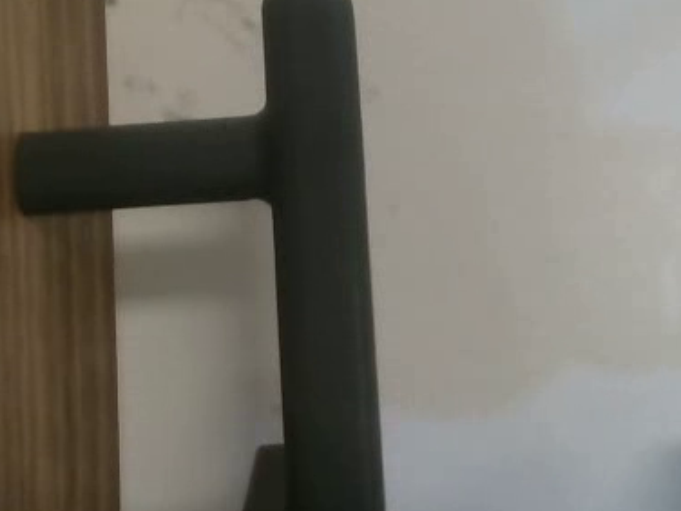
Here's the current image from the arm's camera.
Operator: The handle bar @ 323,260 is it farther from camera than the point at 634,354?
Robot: no
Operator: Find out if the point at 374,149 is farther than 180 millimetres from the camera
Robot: yes
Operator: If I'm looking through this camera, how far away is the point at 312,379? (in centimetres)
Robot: approx. 15.3 centimetres
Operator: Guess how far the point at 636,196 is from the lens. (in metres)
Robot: approx. 0.237 metres
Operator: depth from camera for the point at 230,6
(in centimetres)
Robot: approx. 25.0 centimetres
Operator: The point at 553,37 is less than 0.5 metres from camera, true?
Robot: yes
